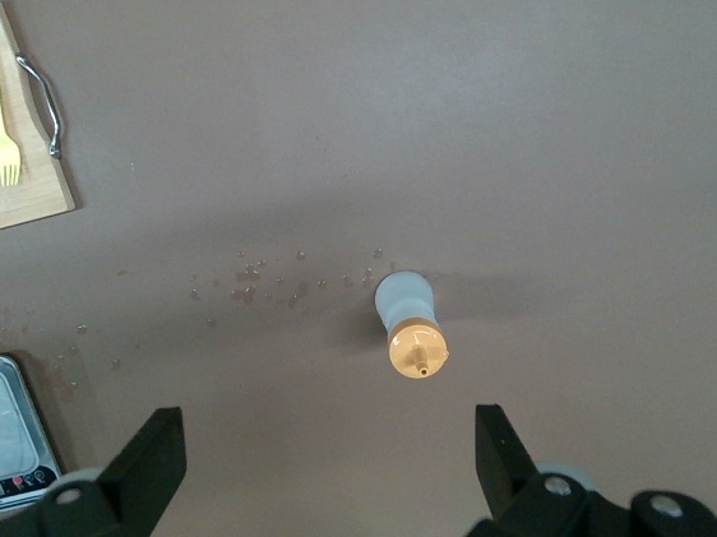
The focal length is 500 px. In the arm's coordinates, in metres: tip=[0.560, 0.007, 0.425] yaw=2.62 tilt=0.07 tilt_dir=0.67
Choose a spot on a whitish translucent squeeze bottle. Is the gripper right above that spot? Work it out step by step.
Whitish translucent squeeze bottle: at (405, 300)
Where the gripper would land: (360, 216)
Offset right in the image: about 0.047 m
Offset up in the image: about -0.076 m
Image right, in the arm's axes = (cos(yaw), sin(yaw)) = (cos(2.62), sin(2.62)) = (-0.867, 0.498)
Image up, in the arm's axes = (-sin(yaw), cos(yaw)) = (-0.498, -0.867)
Move = offset right * image right + offset up * image up = 0.047 * (-0.867, 0.498) + (-0.076) * (-0.498, -0.867) = (-0.003, 0.089) m
New position = tip + move = (0.560, 0.007) + (-0.003, 0.089) = (0.557, 0.096) m
Distance to move = sqrt((-0.003)^2 + 0.089^2) = 0.089 m
Lined up (within 0.02 m)? 0.089 >= 0.02, so no
